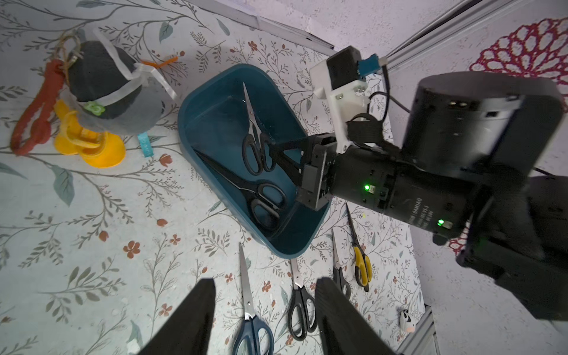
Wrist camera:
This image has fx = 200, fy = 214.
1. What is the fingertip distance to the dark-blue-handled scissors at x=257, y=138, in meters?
0.198 meters.
